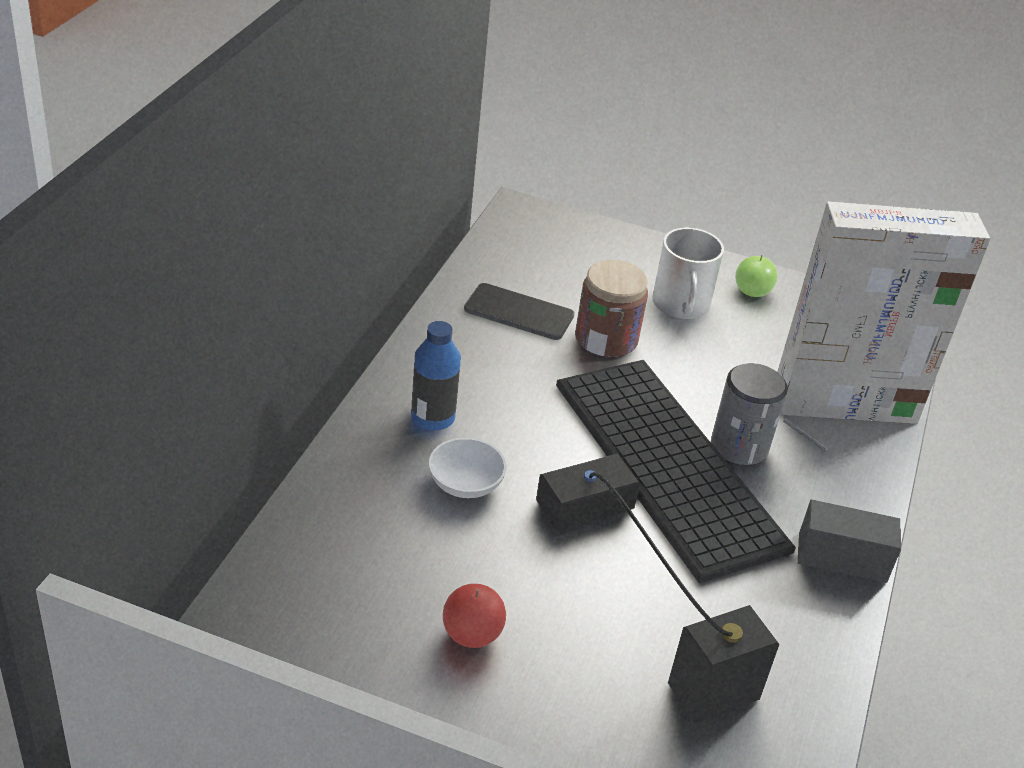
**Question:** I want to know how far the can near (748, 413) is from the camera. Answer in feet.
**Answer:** 5.3 feet.

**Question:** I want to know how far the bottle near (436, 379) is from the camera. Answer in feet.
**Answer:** 5.3 feet.

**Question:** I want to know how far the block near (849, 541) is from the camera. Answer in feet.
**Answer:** 5.0 feet.

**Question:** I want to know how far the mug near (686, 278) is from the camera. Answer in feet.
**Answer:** 6.0 feet.

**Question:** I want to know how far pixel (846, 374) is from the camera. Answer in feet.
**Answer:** 5.6 feet.

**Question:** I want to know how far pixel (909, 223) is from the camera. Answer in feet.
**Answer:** 5.2 feet.

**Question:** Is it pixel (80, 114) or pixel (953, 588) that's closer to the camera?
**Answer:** Pixel (953, 588).

